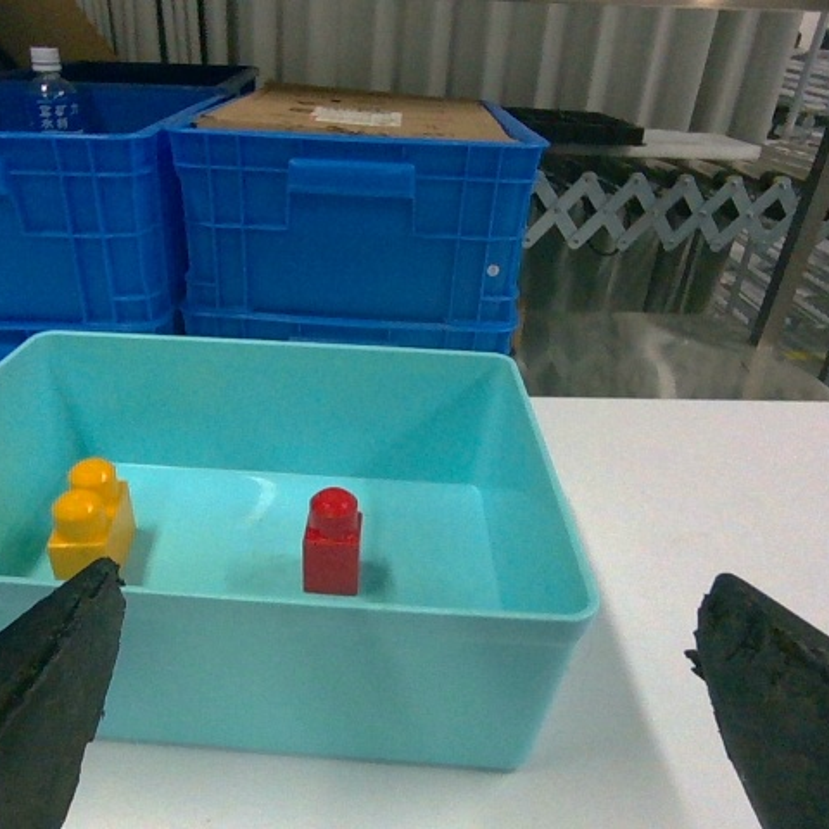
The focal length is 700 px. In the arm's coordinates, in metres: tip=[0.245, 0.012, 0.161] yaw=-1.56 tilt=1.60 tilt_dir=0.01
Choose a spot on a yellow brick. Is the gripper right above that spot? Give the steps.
Yellow brick: at (90, 520)
Spot straight below the gripper: below the image
Gap right in the image ≈ -0.145 m
Gap up in the image ≈ 0.209 m
Image right, in the arm's axes = (cos(yaw), sin(yaw)) = (cos(-1.56), sin(-1.56)) = (0.011, -1.000)
Image up, in the arm's axes = (-sin(yaw), cos(yaw)) = (1.000, 0.011)
Move = gap right · image right + gap up · image up = -0.145 · (0.011, -1.000) + 0.209 · (1.000, 0.011) = (0.207, 0.147) m
Target = tip + move = (0.245, 0.012) + (0.207, 0.147) = (0.452, 0.159) m
Distance to move = √(0.207² + 0.147²) = 0.254 m
Lined up (within 0.02 m)? 0.254 ≥ 0.02, so no
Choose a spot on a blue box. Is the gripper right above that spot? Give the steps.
Blue box: at (235, 664)
Spot straight below the gripper: below the image
Gap right in the image ≈ -0.054 m
Gap up in the image ≈ 0.110 m
Image right, in the arm's axes = (cos(yaw), sin(yaw)) = (cos(-1.56), sin(-1.56)) = (0.011, -1.000)
Image up, in the arm's axes = (-sin(yaw), cos(yaw)) = (1.000, 0.011)
Move = gap right · image right + gap up · image up = -0.054 · (0.011, -1.000) + 0.110 · (1.000, 0.011) = (0.109, 0.055) m
Target = tip + move = (0.245, 0.012) + (0.109, 0.055) = (0.354, 0.067) m
Distance to move = √(0.109² + 0.055²) = 0.122 m
Lined up (within 0.02 m)? 0.122 ≥ 0.02, so no
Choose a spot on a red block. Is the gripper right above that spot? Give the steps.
Red block: at (332, 544)
Spot straight below the gripper: below the image
Gap right in the image ≈ -0.022 m
Gap up in the image ≈ 0.211 m
Image right, in the arm's axes = (cos(yaw), sin(yaw)) = (cos(-1.56), sin(-1.56)) = (0.011, -1.000)
Image up, in the arm's axes = (-sin(yaw), cos(yaw)) = (1.000, 0.011)
Move = gap right · image right + gap up · image up = -0.022 · (0.011, -1.000) + 0.211 · (1.000, 0.011) = (0.211, 0.024) m
Target = tip + move = (0.245, 0.012) + (0.211, 0.024) = (0.456, 0.036) m
Distance to move = √(0.211² + 0.024²) = 0.212 m
Lined up (within 0.02 m)? 0.212 ≥ 0.02, so no
